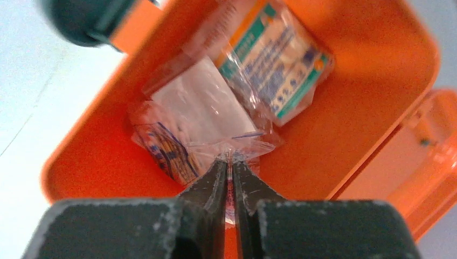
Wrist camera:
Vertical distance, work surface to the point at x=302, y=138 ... 0.06m
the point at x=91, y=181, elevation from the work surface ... 0.10m
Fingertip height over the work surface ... 0.12m
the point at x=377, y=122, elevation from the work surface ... 0.11m
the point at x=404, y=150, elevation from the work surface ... 0.07m
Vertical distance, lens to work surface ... 0.25m
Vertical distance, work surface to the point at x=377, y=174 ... 0.06m
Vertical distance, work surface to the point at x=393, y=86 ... 0.10m
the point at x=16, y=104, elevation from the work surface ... 0.00m
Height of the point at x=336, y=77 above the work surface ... 0.04m
